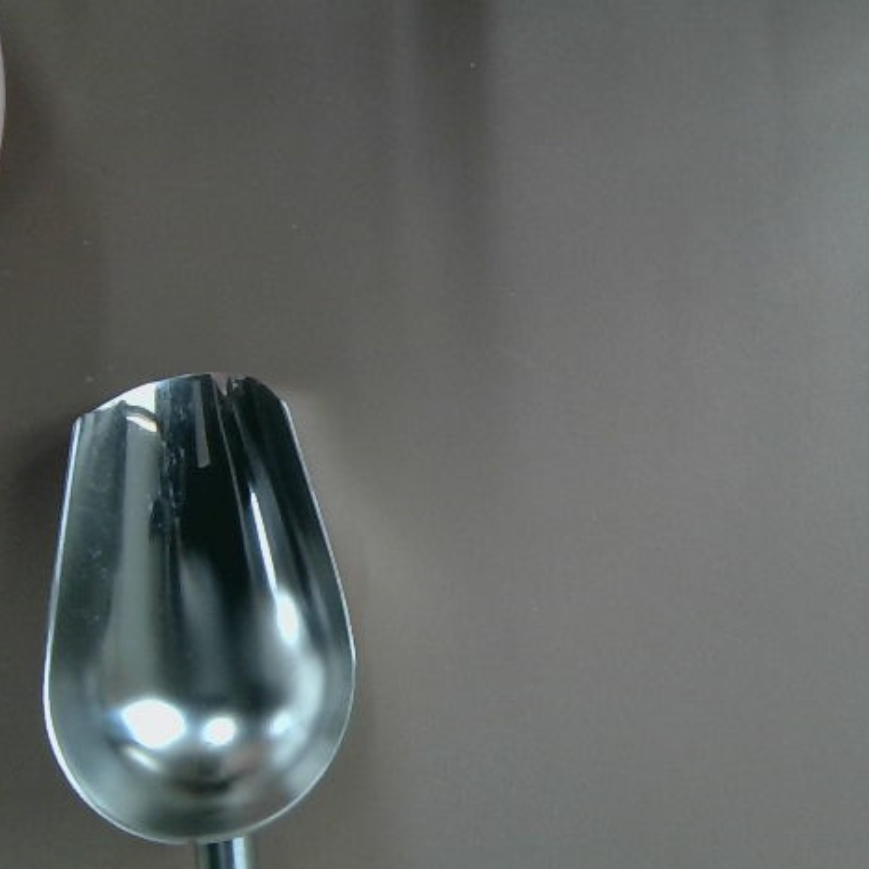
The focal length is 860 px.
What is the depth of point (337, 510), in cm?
30.8
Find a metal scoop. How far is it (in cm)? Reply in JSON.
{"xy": [200, 663], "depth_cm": 28.0}
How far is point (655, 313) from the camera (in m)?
0.306
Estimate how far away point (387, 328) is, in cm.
30.2
